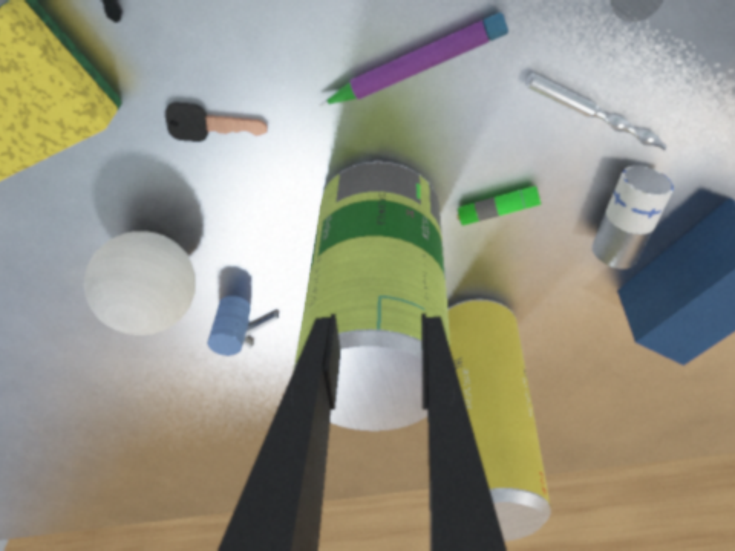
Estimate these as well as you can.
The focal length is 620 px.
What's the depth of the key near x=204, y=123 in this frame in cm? around 29.9 centimetres
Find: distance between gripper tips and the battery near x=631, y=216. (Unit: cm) around 21.1 centimetres
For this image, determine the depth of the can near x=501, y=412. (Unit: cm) around 32.5 centimetres
